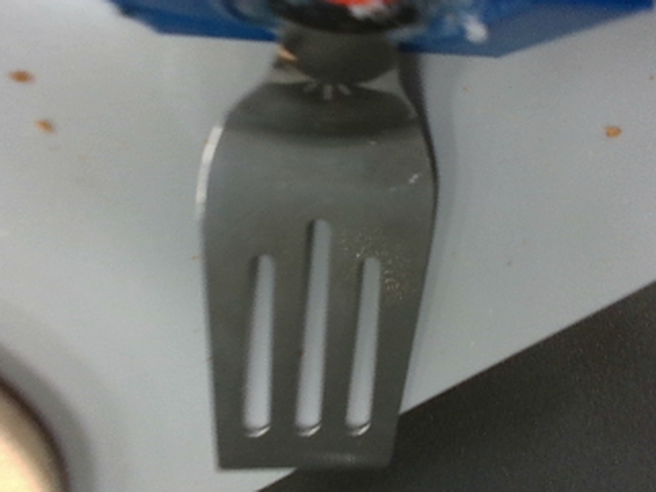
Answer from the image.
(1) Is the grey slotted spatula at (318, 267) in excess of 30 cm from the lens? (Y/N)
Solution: N
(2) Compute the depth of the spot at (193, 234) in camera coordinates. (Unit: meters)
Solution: 0.119 m
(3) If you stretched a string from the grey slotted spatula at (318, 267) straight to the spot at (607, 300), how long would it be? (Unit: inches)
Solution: 2.5 in
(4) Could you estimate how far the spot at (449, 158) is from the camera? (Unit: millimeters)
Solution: 115 mm
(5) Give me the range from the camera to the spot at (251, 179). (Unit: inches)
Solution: 4.3 in
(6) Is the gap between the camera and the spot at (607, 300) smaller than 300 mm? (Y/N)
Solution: Y
